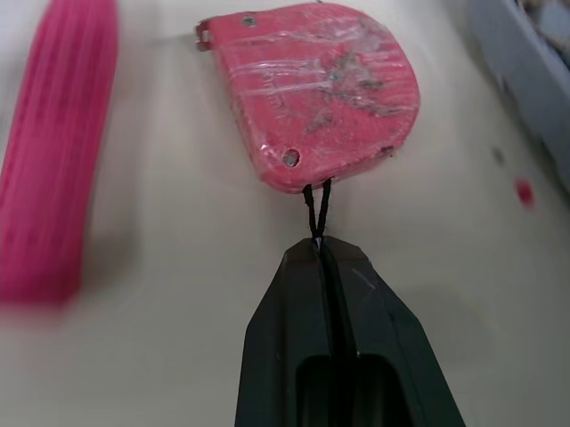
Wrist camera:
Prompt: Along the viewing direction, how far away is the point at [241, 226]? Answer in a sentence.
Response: Seen from the camera, the point at [241, 226] lies at a depth of 4.0 in.

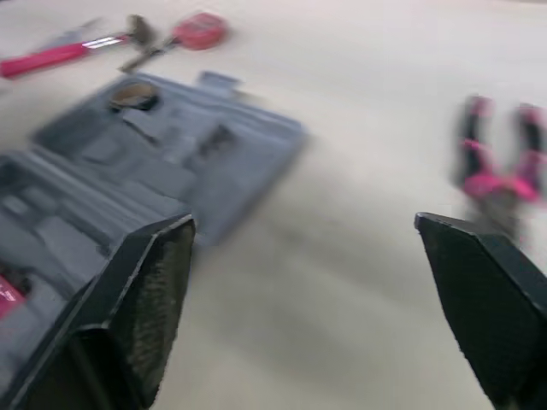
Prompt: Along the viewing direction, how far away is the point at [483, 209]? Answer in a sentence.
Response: Seen from the camera, the point at [483, 209] lies at a depth of 7.8 in.

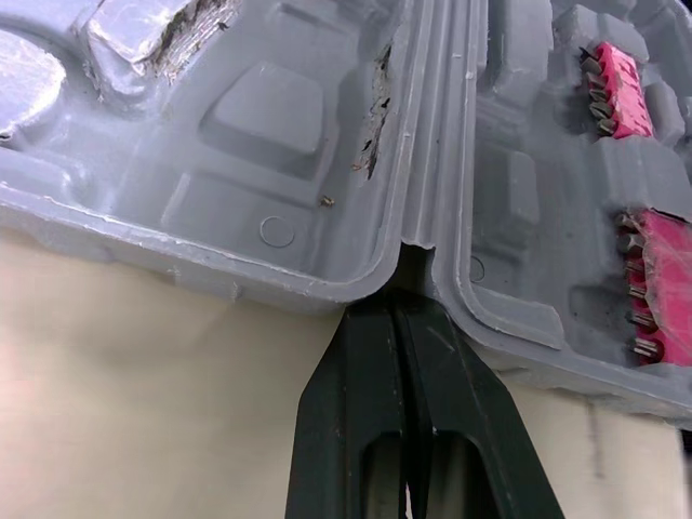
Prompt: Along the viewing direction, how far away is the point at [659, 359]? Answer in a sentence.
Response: Seen from the camera, the point at [659, 359] lies at a depth of 4.0 in.

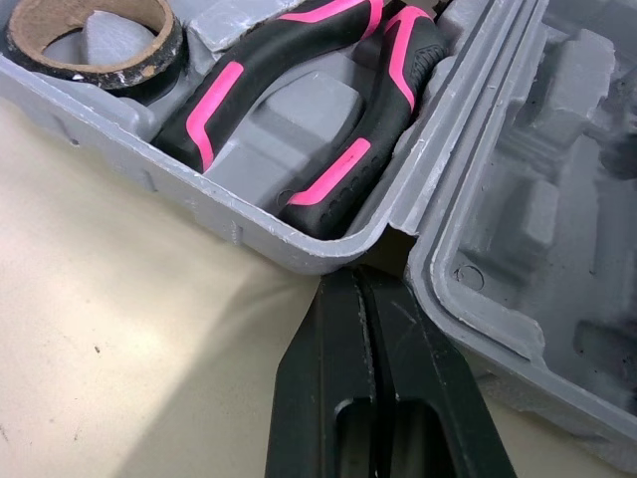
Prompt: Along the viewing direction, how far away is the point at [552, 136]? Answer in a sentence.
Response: Seen from the camera, the point at [552, 136] lies at a depth of 4.8 in.

